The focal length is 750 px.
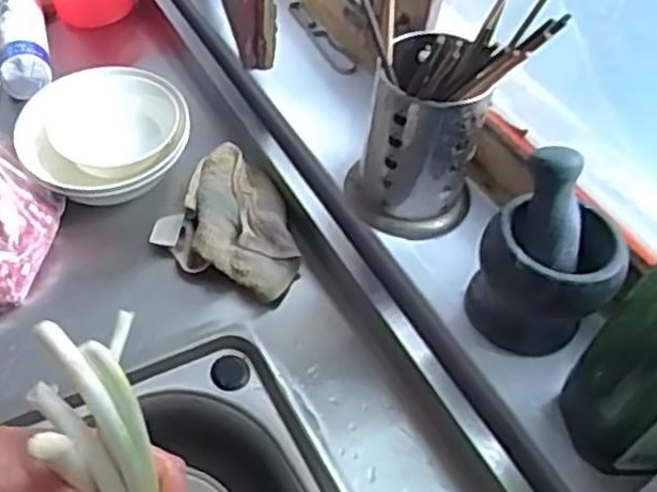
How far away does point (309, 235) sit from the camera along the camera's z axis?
2.691 feet

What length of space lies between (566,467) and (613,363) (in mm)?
108

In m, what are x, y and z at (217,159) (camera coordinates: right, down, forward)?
(-0.133, -0.101, 0.865)

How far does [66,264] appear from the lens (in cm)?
82.5

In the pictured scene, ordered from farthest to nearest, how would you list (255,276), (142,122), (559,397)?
(142,122) > (255,276) > (559,397)

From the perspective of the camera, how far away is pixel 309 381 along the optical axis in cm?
74.7

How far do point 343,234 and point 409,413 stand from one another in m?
0.19

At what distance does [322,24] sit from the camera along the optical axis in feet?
3.14

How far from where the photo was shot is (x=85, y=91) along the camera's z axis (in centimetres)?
87.9

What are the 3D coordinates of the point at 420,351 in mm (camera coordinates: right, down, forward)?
(77, 96, 728)

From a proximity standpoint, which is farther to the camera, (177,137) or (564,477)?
(177,137)

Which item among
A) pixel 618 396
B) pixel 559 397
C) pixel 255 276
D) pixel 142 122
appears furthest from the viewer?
pixel 142 122

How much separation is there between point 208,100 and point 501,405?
0.52m

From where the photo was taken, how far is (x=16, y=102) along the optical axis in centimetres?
94.4

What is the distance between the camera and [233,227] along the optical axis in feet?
2.64

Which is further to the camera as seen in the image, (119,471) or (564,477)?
(564,477)

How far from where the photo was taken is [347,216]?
2.587 feet

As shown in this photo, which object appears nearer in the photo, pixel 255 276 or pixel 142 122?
pixel 255 276

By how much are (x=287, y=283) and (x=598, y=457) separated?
320 mm

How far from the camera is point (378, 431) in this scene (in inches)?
28.23

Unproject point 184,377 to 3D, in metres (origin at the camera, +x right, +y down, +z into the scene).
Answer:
(-0.148, 0.133, 0.748)

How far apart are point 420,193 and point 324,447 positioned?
0.25 m

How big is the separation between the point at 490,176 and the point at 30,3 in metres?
0.69
